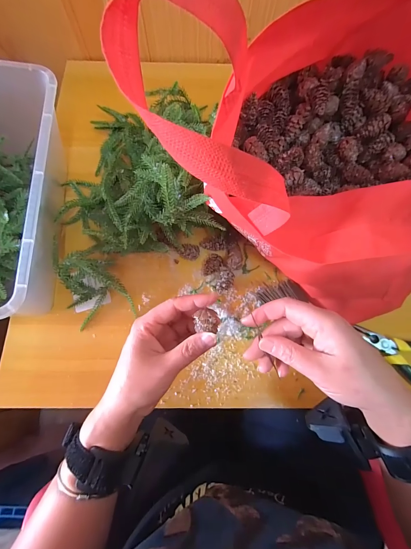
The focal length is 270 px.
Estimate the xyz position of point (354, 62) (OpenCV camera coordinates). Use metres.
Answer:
(0.187, -0.264, 0.335)

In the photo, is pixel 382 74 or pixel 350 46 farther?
pixel 382 74

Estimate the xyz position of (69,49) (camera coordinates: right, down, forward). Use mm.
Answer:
(-250, -414, 494)

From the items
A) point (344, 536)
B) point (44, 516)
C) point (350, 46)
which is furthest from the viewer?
point (350, 46)

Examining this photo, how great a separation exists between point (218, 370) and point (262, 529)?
167 mm

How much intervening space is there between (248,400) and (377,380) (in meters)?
0.17

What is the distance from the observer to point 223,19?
5.40 inches

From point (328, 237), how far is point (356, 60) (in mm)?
257

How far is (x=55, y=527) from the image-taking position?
223 mm

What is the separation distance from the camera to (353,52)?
340 mm

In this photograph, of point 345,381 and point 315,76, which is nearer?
point 345,381

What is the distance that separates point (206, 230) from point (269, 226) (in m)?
0.20

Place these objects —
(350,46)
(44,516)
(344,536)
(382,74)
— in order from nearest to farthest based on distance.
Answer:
1. (344,536)
2. (44,516)
3. (350,46)
4. (382,74)

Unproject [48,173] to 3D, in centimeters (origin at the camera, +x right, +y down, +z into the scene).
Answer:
(-21.7, -13.9, 37.1)

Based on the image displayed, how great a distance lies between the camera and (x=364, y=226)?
24.5 cm

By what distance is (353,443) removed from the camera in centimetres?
24.5

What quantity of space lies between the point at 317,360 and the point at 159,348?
13.2 centimetres

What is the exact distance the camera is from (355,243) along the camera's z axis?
0.24 meters

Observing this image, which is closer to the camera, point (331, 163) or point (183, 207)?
point (183, 207)

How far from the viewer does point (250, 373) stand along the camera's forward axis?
1.143 ft

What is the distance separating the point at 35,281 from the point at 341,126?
471mm

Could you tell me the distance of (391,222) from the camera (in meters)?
0.26

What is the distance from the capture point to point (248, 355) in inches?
9.40
